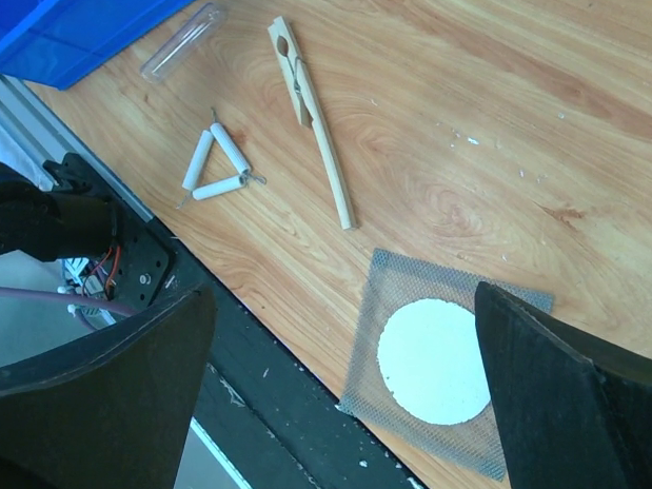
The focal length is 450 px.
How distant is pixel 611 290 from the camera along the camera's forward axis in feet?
0.831

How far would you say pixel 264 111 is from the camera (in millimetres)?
377

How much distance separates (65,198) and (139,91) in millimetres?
129

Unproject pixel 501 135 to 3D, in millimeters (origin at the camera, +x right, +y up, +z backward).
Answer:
(112, 69, -282)

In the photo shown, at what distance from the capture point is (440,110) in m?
0.302

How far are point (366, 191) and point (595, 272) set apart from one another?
158 millimetres

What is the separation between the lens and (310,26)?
35.3 centimetres

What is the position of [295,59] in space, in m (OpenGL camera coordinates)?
(-0.023, 0.142, -0.345)

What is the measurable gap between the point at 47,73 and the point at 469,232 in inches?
18.12

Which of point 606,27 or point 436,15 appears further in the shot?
point 436,15

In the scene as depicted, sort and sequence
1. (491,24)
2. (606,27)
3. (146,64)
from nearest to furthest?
(606,27), (491,24), (146,64)

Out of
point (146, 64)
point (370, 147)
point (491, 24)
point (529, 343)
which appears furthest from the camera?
point (146, 64)

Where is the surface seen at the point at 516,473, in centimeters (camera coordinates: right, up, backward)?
(4.7, -5.7, -10.9)

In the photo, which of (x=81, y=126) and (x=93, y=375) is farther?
(x=81, y=126)

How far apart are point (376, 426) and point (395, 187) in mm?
175

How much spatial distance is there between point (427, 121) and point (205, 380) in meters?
0.291

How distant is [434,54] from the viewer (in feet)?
0.996

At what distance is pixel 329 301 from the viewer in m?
0.350

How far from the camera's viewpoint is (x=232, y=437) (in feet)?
1.299

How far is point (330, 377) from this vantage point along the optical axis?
1.151 feet

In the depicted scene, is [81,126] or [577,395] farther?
[81,126]

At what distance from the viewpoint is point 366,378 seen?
33.4 cm

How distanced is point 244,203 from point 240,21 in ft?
0.516
